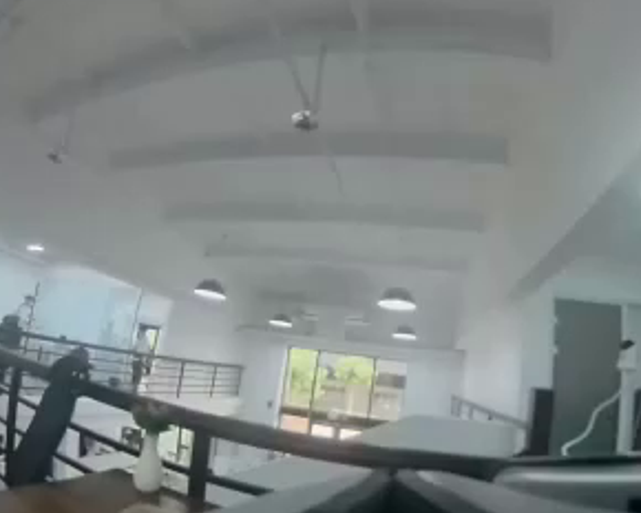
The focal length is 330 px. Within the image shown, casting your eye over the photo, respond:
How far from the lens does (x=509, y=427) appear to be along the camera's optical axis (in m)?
2.105

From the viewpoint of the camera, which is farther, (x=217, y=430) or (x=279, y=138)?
(x=279, y=138)

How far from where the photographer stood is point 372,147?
377.1cm

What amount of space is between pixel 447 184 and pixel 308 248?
307.3cm

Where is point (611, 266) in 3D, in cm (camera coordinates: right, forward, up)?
(313.5, 283.5, -0.7)

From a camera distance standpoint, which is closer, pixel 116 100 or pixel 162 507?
pixel 162 507

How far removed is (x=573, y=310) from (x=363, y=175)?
3098mm

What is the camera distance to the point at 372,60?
8.913 feet

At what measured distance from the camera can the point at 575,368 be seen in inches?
110.83

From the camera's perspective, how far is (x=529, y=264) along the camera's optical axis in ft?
7.415

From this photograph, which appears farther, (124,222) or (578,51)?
(124,222)

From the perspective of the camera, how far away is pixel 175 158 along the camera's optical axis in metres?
4.568

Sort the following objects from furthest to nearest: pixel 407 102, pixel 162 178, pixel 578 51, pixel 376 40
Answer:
pixel 162 178 → pixel 407 102 → pixel 376 40 → pixel 578 51

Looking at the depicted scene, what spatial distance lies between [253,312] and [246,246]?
68.87 inches

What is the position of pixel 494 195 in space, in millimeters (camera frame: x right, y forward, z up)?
(2249, 4051, 861)

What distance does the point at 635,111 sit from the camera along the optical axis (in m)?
0.948

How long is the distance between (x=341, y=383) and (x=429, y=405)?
196.3cm

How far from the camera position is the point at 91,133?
4.263 m

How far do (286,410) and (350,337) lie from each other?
226.8 centimetres

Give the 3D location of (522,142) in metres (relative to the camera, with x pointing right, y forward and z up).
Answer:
(1.807, 2.705, 1.111)

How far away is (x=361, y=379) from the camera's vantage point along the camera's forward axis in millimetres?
6792

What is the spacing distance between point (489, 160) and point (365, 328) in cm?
439.0

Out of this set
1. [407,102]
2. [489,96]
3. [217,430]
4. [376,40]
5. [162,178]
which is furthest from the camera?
[162,178]
